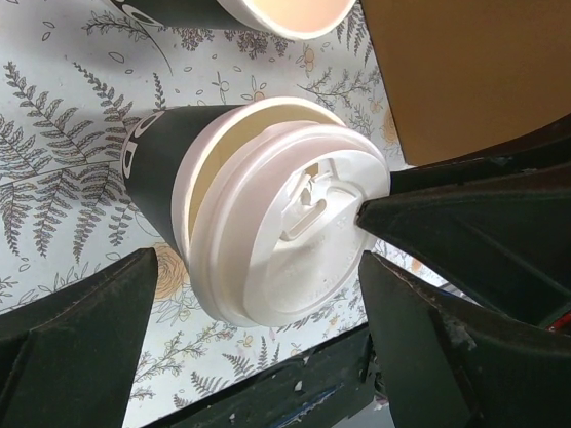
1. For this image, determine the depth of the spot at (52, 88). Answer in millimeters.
183 millimeters
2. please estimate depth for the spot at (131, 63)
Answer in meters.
0.208 meters
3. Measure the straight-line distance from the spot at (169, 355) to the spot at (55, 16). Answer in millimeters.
215 millimeters
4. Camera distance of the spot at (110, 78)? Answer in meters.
0.201 meters
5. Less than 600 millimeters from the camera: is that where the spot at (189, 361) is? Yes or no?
yes
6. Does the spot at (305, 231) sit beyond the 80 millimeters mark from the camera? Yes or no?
yes
